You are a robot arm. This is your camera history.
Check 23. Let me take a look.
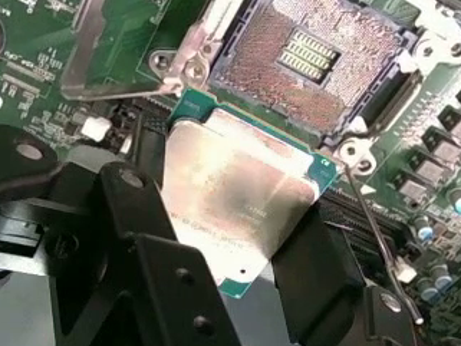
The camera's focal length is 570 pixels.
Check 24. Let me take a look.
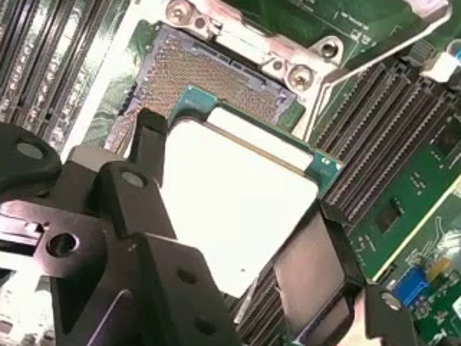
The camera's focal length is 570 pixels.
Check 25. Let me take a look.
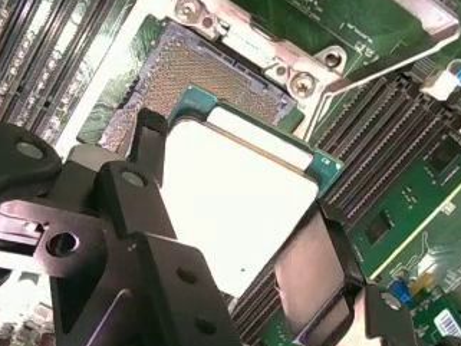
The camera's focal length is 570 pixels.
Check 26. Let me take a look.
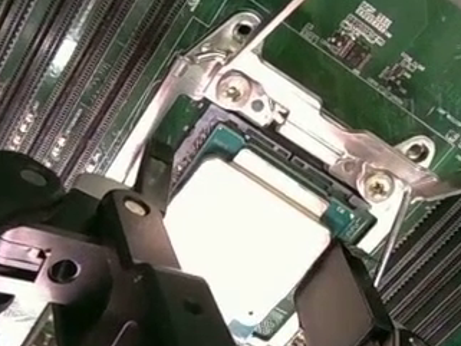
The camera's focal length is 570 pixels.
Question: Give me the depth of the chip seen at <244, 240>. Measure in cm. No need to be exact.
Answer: ~15 centimeters

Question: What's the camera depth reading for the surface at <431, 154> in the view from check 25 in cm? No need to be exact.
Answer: ~21 centimeters

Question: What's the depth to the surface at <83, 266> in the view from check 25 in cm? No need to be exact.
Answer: ~11 centimeters

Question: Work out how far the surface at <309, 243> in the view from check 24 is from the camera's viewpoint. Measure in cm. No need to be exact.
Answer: ~15 centimeters

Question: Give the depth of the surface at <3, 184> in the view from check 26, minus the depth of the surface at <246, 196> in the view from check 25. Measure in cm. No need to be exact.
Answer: -5 centimeters

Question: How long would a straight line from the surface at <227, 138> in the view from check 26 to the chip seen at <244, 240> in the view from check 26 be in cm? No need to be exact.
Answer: ~3 centimeters

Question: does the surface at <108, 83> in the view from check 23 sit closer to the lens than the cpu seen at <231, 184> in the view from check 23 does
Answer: no

